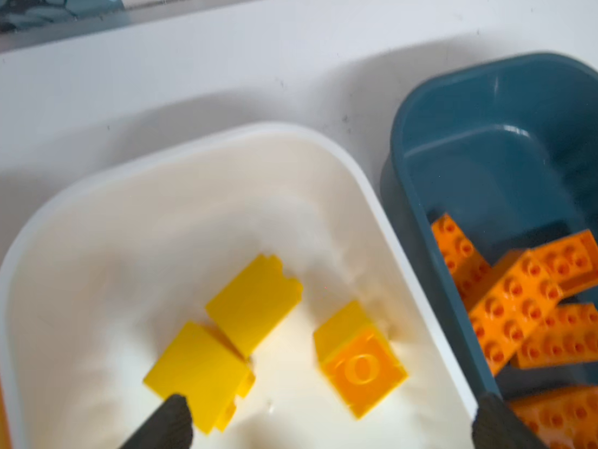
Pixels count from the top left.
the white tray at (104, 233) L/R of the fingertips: Left.
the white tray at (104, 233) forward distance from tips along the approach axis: 4 inches.
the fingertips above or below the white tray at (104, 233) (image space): Below.
